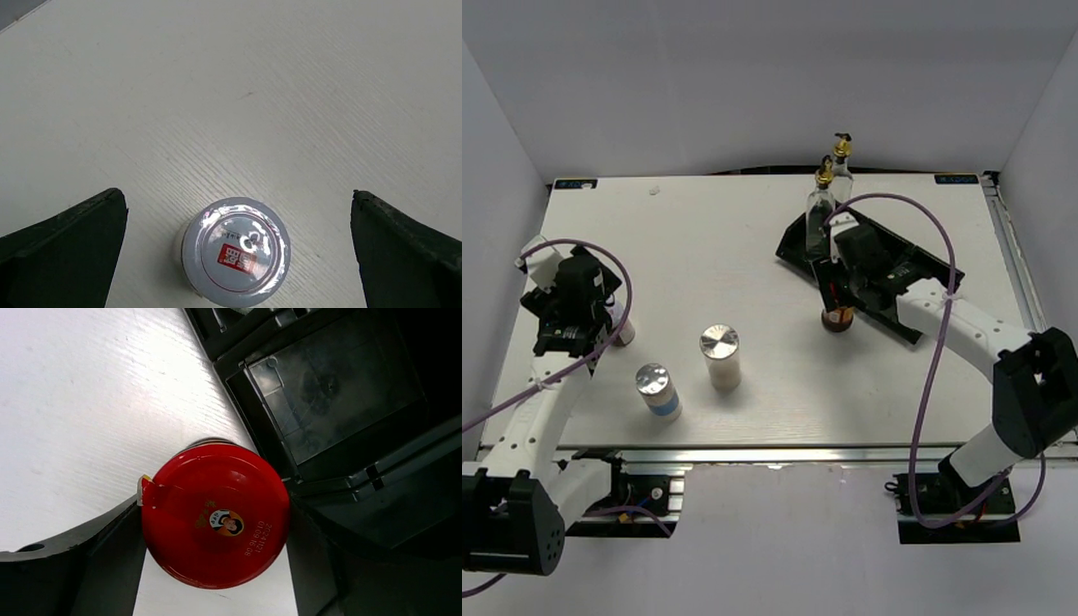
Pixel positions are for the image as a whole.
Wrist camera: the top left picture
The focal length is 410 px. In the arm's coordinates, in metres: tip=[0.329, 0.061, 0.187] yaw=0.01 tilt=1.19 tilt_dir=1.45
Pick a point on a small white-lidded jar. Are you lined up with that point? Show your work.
Small white-lidded jar: pixel (236, 253)
Spot straight below the gripper: (198, 224)
Error right in the picture ≈ 0.022 m
Error up in the picture ≈ -0.016 m
Picture right, in the arm's axes = (cos(yaw), sin(yaw)) = (cos(0.01), sin(0.01)) = (1.000, 0.010)
Picture up, in the arm's axes = (-sin(yaw), cos(yaw)) = (-0.010, 1.000)
Move = error right × picture right + error up × picture up = 0.022 × (1.000, 0.010) + (-0.016) × (-0.010, 1.000) = (0.022, -0.016) m
Target = tip + move = (0.329, 0.061) + (0.022, -0.016) = (0.351, 0.045) m
Distance to move = √(0.022² + (-0.016)²) = 0.027 m
Lined up (within 0.02 m)? 0.027 ≥ 0.02, so no
